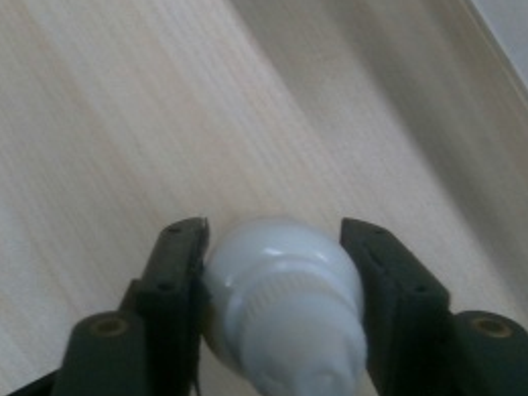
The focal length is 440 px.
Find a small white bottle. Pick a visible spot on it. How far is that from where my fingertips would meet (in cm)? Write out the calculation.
Where the fingertips would meet: at (265, 248), depth: about 11.2 cm
Small white bottle: at (283, 334), depth: about 6.5 cm
Forward = object depth - fingertip depth = 6.5 - 11.2 = -4.7 cm
Right of the fingertips: about -0.1 cm
Down from the fingertips: about 1.0 cm
Total distance = sqrt(forward^2 + right^2 + down^2) = sqrt((-4.7)^2 + (-0.1)^2 + 1.0^2) = 4.8 cm
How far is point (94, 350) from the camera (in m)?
0.063
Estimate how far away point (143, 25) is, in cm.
12.2
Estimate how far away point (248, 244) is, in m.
0.083
